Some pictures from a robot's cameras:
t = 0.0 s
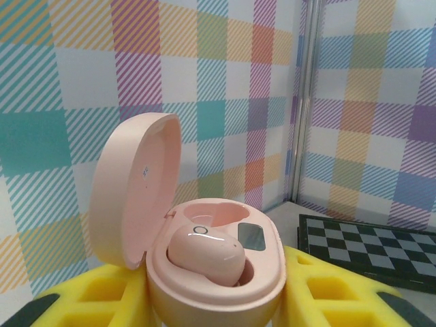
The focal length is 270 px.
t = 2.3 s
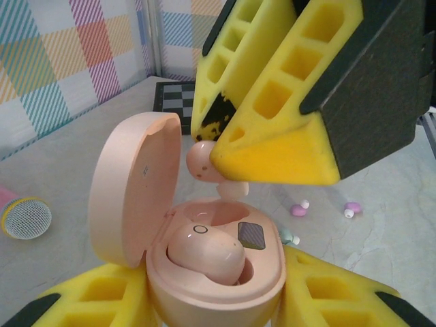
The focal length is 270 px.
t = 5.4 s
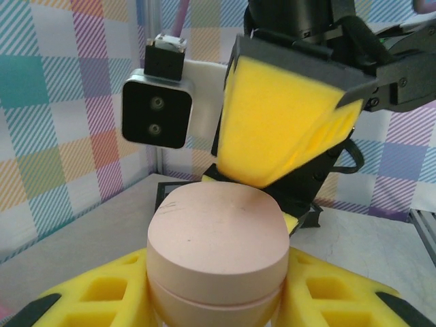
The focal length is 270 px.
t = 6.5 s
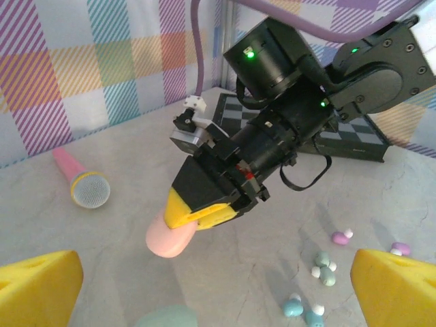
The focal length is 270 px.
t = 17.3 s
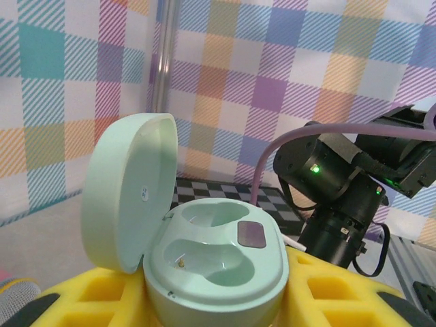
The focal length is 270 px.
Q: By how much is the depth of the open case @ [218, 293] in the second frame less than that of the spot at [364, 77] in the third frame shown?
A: 3.4 centimeters
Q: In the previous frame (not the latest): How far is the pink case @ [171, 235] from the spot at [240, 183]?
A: 9.0 centimeters
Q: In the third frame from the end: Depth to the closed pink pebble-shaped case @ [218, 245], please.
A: 6.3 centimeters
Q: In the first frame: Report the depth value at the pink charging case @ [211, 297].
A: 5.8 centimeters
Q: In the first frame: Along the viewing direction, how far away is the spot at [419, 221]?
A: 70.5 centimeters
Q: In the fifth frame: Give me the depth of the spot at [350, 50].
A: 66.6 centimeters
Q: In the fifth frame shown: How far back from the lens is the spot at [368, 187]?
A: 27.7 centimeters
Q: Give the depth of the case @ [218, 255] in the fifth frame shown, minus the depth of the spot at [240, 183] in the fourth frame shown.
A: -16.2 centimeters
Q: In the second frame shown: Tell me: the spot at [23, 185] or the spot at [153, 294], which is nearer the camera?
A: the spot at [153, 294]
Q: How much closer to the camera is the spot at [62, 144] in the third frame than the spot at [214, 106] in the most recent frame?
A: 25.1 centimeters
